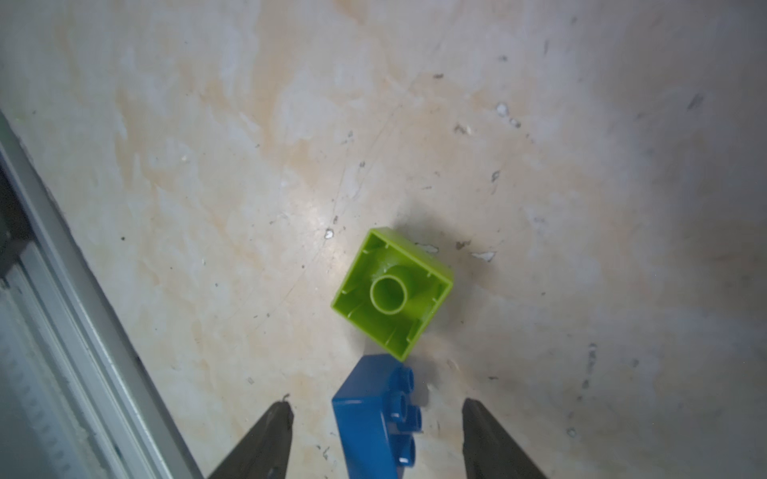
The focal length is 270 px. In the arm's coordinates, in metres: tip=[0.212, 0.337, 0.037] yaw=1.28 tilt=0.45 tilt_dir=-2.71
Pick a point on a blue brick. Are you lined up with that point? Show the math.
Blue brick: at (375, 418)
Spot straight below the gripper: (379, 408)
Offset right in the picture ≈ 0.000 m
Offset up in the picture ≈ 0.001 m
Picture right, in the arm's axes = (cos(yaw), sin(yaw)) = (cos(1.28), sin(1.28)) = (0.287, 0.958)
Picture up, in the arm's axes = (-sin(yaw), cos(yaw)) = (-0.958, 0.287)
Move = offset right · picture right + offset up · picture up = 0.000 · (0.287, 0.958) + 0.001 · (-0.958, 0.287) = (-0.001, 0.000) m
New position = tip + move = (0.212, 0.337) + (-0.001, 0.000) = (0.211, 0.337) m
Distance to move = √((-0.001)² + 0.000²) = 0.001 m
Lined up (within 0.02 m)? 0.001 < 0.02, so yes
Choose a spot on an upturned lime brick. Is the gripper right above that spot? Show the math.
Upturned lime brick: at (392, 293)
Spot straight below the gripper: (379, 408)
Offset right in the picture ≈ 0.001 m
Offset up in the picture ≈ 0.037 m
Picture right, in the arm's axes = (cos(yaw), sin(yaw)) = (cos(1.28), sin(1.28)) = (0.287, 0.958)
Picture up, in the arm's axes = (-sin(yaw), cos(yaw)) = (-0.958, 0.287)
Move = offset right · picture right + offset up · picture up = 0.001 · (0.287, 0.958) + 0.037 · (-0.958, 0.287) = (-0.035, 0.012) m
New position = tip + move = (0.212, 0.337) + (-0.035, 0.012) = (0.177, 0.349) m
Distance to move = √((-0.035)² + 0.012²) = 0.037 m
Lined up (within 0.02 m)? 0.037 ≥ 0.02, so no
